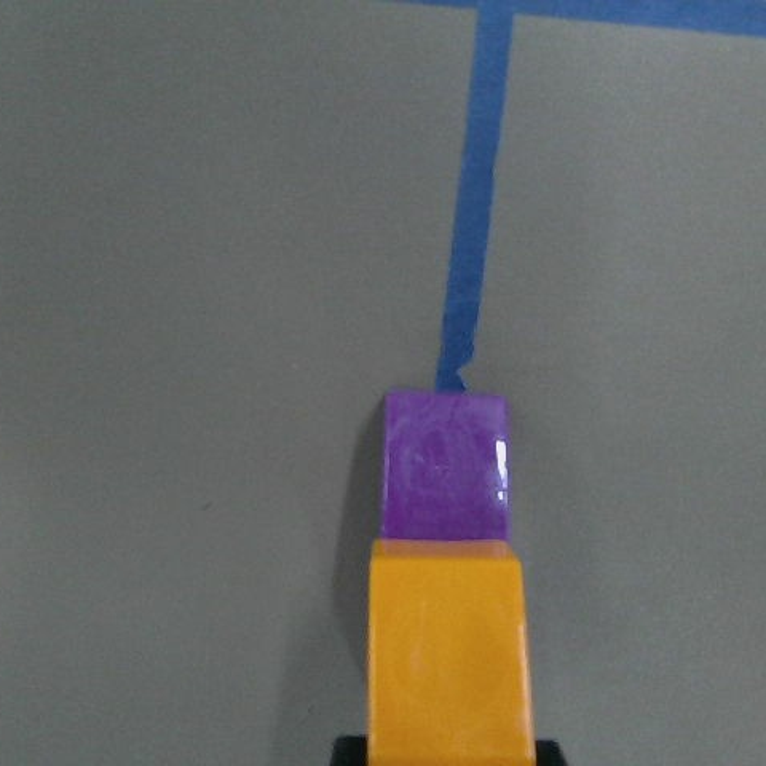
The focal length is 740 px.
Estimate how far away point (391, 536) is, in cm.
18.4
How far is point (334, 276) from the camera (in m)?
0.206
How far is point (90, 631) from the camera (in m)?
0.213
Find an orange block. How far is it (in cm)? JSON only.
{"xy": [446, 663], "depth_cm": 14.6}
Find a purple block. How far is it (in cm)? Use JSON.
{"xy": [446, 439], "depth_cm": 18.9}
